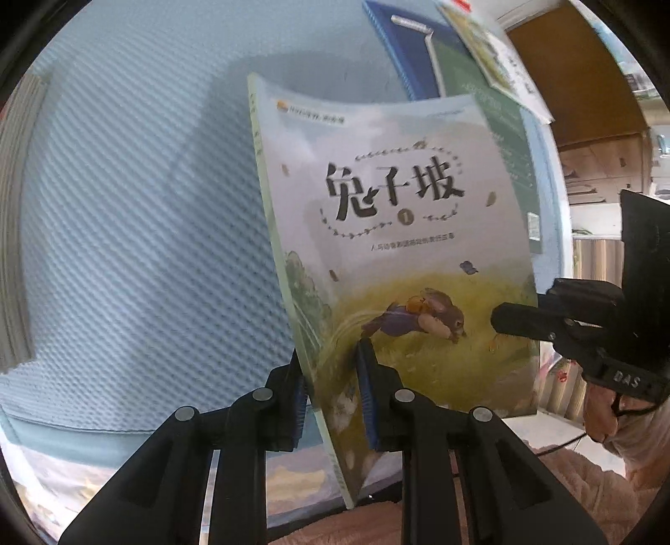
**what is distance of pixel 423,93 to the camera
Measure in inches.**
5.9

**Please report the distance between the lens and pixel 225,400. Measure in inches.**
4.7

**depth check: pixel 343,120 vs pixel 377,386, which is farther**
pixel 343,120

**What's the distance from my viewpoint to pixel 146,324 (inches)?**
4.1

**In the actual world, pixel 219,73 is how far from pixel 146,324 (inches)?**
5.8

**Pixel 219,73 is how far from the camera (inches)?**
4.1

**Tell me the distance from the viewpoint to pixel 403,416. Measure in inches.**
2.8

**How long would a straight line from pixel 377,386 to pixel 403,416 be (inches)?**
0.6

